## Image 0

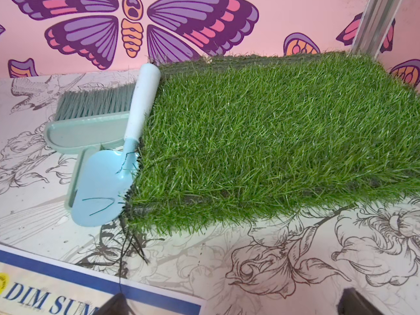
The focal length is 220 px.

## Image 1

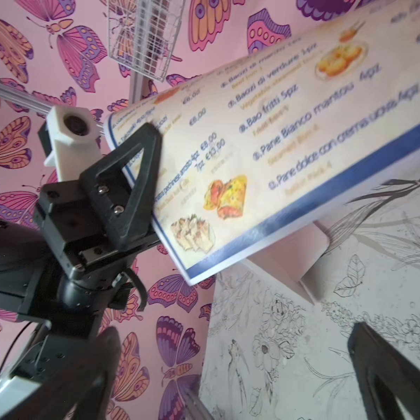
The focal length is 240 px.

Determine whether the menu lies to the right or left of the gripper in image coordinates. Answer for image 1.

right

